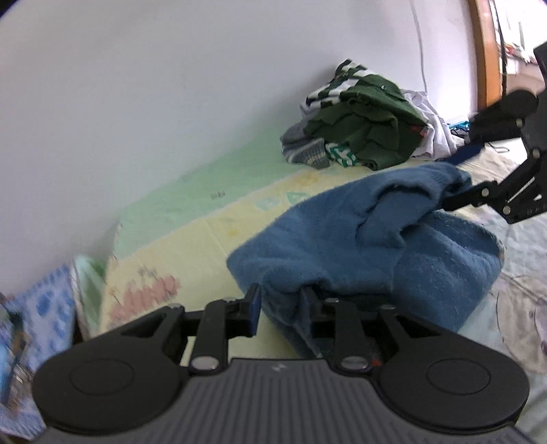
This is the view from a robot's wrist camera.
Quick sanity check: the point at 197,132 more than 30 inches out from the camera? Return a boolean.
False

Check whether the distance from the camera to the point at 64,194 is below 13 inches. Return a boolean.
False

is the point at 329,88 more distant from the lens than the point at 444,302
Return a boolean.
True

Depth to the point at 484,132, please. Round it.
~7 inches

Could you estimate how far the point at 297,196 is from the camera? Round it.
~16 inches

